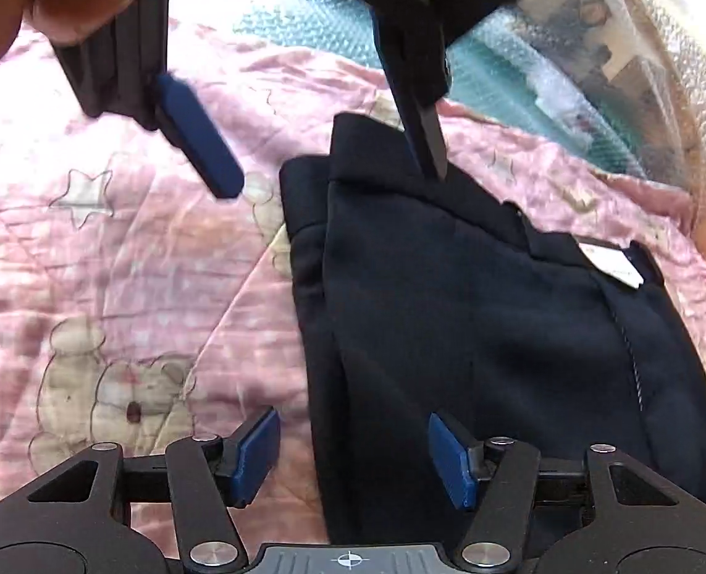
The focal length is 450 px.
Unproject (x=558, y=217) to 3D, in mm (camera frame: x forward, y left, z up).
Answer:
(342, -165, 58)

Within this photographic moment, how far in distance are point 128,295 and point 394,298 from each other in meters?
0.112

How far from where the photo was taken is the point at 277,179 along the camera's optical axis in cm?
22.1

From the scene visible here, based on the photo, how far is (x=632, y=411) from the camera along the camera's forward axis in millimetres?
240

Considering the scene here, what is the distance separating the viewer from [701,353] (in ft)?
1.281

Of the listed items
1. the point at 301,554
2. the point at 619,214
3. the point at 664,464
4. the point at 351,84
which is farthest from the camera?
the point at 619,214

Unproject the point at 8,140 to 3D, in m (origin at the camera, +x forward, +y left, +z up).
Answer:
(0.156, 0.154, 0.069)

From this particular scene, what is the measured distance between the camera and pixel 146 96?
0.133m

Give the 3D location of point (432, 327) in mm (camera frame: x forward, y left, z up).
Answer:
(206, -36, -18)

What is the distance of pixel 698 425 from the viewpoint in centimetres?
23.8

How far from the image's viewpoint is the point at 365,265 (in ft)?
0.674

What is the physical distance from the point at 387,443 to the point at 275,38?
0.940 feet

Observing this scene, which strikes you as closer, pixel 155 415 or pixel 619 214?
pixel 155 415

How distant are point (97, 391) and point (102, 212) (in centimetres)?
7.4

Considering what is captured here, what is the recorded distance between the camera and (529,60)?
501 mm

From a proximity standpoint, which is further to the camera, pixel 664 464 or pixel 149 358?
pixel 664 464

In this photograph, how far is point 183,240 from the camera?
18.0 centimetres

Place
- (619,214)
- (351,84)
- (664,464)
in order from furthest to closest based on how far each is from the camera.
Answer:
(619,214) → (351,84) → (664,464)

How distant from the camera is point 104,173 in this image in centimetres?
17.3

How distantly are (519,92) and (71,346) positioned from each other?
513mm

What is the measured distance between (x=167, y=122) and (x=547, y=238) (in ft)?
0.811

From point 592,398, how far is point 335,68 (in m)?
0.264

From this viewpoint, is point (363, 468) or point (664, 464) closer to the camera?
point (363, 468)
